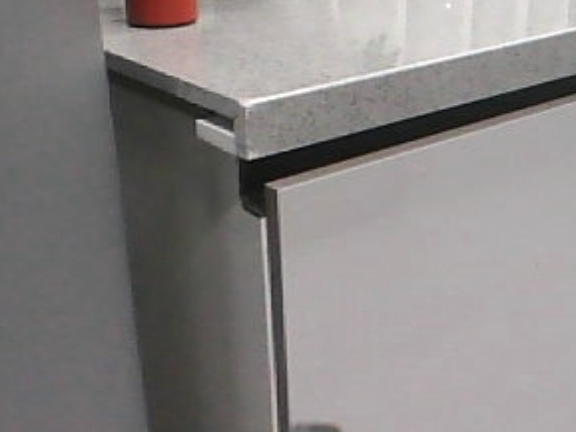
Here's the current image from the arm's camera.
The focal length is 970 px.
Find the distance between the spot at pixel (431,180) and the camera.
Approximately 860 mm.

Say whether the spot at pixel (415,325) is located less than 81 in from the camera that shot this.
Yep.

